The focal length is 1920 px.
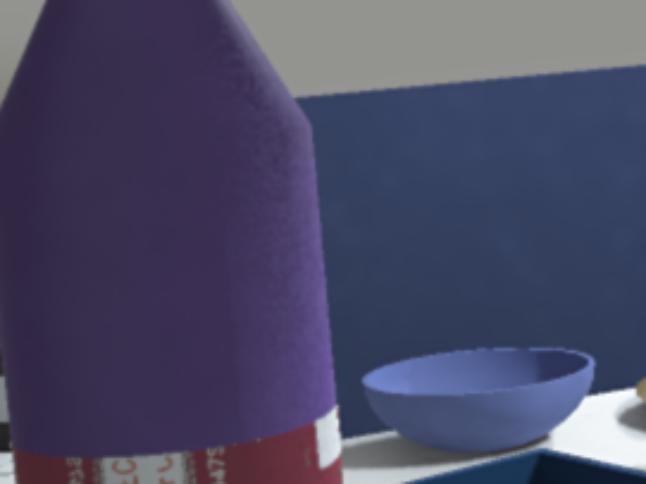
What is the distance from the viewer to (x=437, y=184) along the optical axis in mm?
1520

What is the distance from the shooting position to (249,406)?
19.59 inches

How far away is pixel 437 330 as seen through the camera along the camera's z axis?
5.018ft

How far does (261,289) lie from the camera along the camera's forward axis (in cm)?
49.8

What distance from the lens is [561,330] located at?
156.5cm

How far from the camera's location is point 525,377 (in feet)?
3.999
